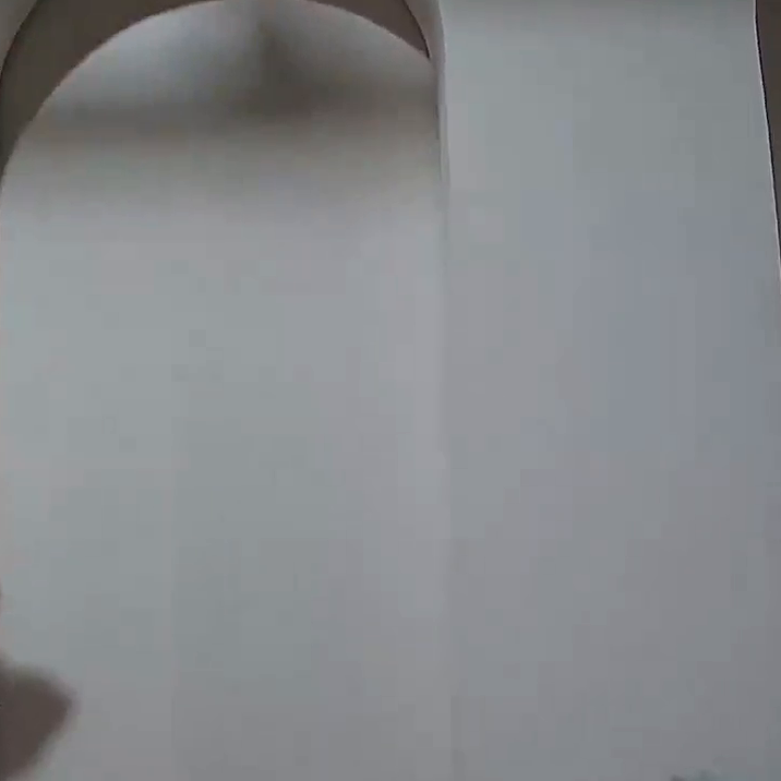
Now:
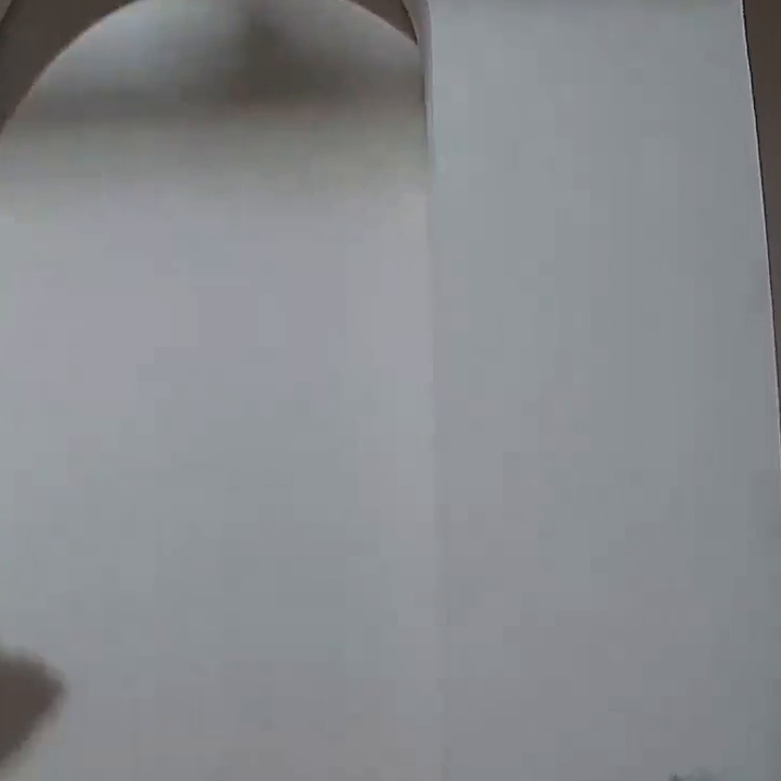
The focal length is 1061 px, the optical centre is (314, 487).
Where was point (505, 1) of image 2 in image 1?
[519, 18]
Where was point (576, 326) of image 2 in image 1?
[590, 343]
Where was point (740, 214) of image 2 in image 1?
[753, 231]
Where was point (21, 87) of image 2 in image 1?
[34, 104]
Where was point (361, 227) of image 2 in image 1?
[374, 243]
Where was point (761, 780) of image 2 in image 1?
out of view
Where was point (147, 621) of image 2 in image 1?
[159, 636]
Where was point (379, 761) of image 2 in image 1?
[391, 779]
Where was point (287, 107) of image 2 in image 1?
[300, 123]
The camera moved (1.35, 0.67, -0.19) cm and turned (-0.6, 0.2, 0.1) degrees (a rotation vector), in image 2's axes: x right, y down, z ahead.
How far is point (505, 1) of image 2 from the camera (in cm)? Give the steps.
Match in image 1: (519, 18)
Lens distortion: too large to triangulate
Depth ≈ 161.9 cm
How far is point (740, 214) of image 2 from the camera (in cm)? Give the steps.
Match in image 1: (753, 231)
Lens distortion: too large to triangulate
Depth ≈ 157.0 cm
